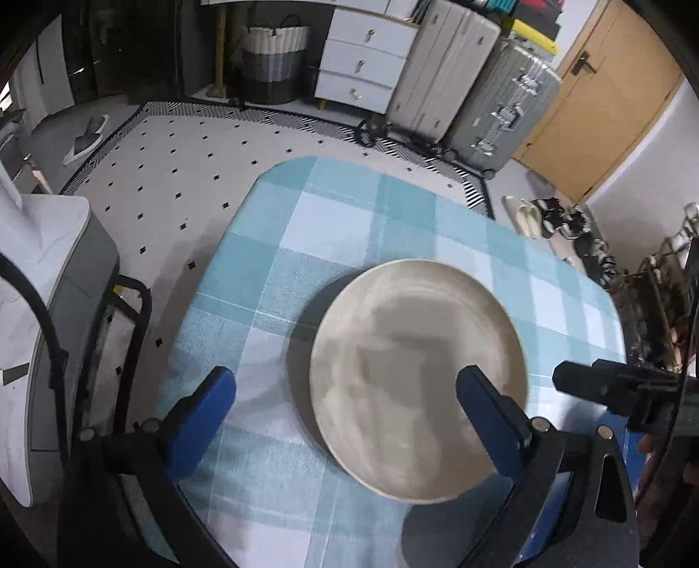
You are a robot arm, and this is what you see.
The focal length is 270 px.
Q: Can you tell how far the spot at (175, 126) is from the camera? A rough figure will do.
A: Around 35 inches.
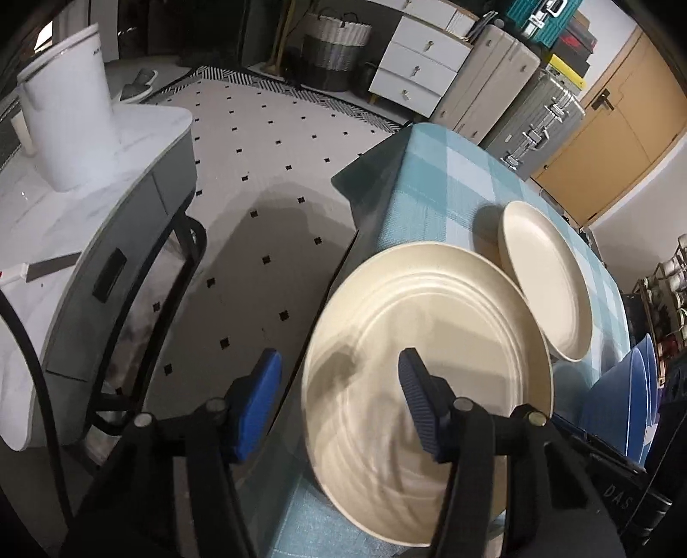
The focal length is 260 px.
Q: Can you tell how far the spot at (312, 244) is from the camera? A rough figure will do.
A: Around 27 inches.
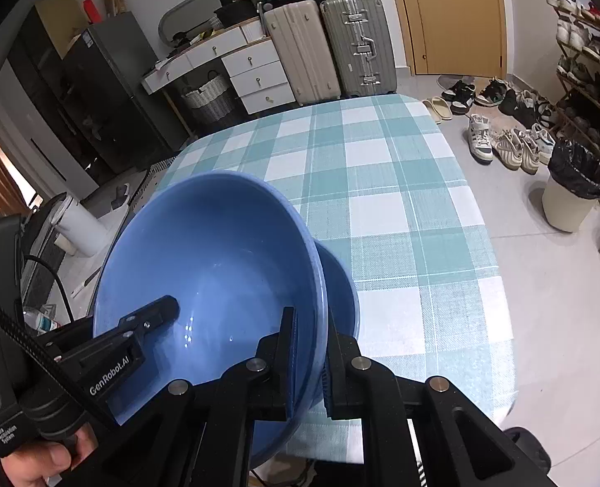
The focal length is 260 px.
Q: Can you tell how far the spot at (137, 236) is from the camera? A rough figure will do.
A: Around 6 inches.
